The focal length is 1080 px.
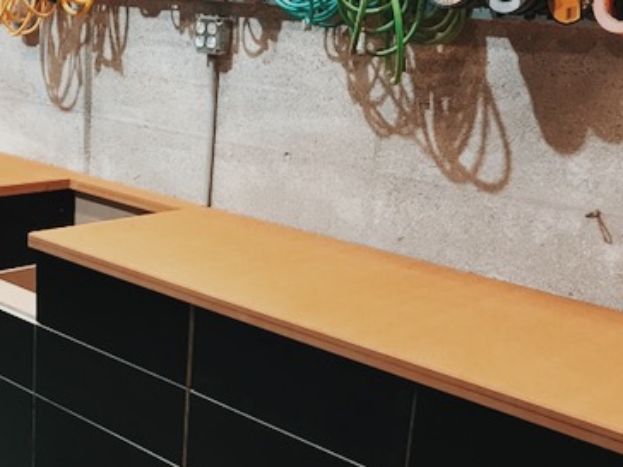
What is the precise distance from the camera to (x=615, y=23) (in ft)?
6.57

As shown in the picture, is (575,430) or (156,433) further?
(156,433)

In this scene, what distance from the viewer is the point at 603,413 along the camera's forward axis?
1.65m

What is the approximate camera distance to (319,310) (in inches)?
80.8

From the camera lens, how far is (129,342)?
2.29 m

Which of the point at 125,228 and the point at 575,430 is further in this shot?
the point at 125,228

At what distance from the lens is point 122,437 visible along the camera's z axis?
235 cm

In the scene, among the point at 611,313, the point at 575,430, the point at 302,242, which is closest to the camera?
the point at 575,430

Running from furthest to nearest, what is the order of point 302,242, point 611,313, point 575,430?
point 302,242 → point 611,313 → point 575,430

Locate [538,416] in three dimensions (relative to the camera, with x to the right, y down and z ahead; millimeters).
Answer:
(339, 277, 1662)

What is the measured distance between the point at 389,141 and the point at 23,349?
1.02m

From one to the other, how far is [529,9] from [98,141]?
159 cm

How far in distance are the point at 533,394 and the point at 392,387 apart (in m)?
0.25

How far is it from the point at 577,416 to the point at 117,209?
1.86 m

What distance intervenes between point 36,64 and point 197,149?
0.80 metres

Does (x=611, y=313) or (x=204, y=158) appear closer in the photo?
(x=611, y=313)

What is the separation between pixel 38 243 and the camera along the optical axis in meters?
2.41

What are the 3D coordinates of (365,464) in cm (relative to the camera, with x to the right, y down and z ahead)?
(9, 41, 190)

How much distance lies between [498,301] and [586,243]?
8.8 inches

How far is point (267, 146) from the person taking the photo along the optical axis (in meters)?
2.84

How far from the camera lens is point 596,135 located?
2.25 m

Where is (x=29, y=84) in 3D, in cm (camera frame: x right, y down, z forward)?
(-93, -49, 352)

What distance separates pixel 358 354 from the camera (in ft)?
6.13
